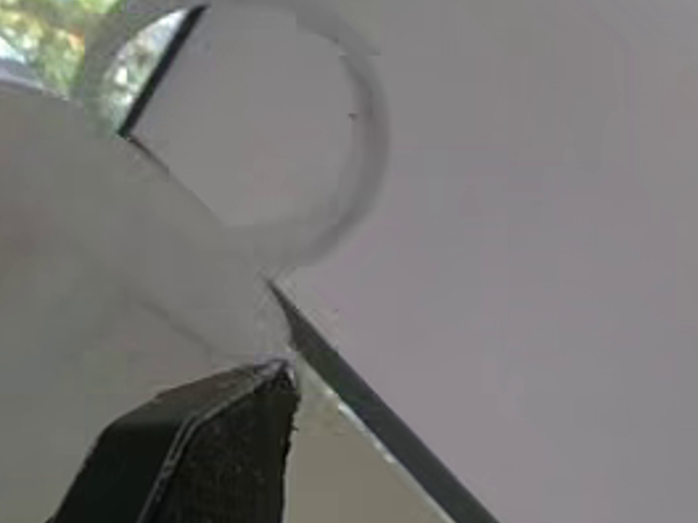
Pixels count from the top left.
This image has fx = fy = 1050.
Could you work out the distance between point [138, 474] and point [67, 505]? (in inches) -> ~0.2 inches
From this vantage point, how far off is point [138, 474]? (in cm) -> ~7.5 centimetres
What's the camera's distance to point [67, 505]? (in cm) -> ~7.3 centimetres
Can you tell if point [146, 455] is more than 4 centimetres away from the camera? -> yep
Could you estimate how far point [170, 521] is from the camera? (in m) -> ~0.072 metres
